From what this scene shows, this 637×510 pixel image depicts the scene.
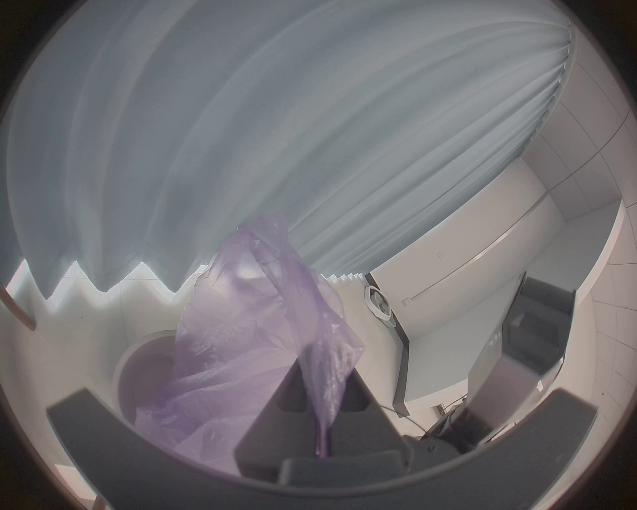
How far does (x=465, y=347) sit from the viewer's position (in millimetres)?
1054

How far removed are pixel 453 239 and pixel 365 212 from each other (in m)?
1.573

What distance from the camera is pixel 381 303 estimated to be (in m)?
1.845

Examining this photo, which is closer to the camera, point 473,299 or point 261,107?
point 261,107

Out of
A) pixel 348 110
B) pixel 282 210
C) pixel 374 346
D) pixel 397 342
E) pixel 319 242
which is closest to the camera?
pixel 348 110

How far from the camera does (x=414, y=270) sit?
1.822m

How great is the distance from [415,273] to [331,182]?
1.827 m

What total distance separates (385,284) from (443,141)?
180.4 cm

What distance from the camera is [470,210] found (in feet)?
4.577

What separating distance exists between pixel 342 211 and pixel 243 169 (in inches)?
14.82

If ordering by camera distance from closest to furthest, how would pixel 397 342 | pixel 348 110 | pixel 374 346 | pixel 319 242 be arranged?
pixel 348 110 < pixel 319 242 < pixel 374 346 < pixel 397 342

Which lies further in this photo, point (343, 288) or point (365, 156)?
point (343, 288)

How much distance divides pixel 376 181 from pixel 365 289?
1.532 metres

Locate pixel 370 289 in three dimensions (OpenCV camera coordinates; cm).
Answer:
(59.0, 38.6, 188.0)

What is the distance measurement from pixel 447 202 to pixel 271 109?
1304 millimetres

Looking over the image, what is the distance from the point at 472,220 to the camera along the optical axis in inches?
55.11

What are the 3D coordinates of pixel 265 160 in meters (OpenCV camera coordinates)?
(-0.082, -0.149, 0.241)

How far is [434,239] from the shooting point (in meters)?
1.659

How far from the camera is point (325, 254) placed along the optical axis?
839 mm

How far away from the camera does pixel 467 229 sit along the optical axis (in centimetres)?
144.5

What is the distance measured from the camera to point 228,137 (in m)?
0.225

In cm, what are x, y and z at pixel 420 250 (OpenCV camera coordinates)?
(115.1, -5.4, 176.0)
